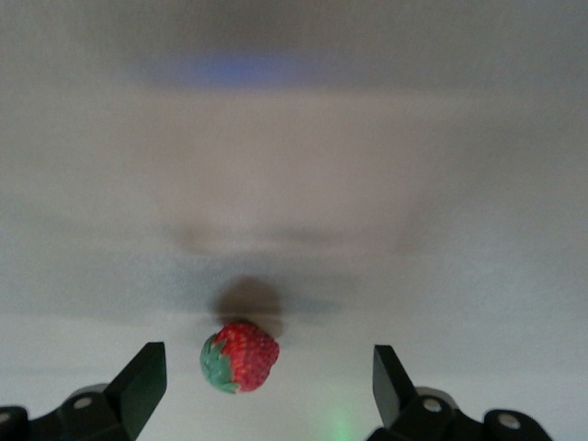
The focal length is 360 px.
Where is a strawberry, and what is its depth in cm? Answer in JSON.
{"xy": [237, 356], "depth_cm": 16.2}
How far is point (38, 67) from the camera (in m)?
0.097
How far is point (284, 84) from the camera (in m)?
0.102
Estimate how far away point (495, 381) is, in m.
0.227
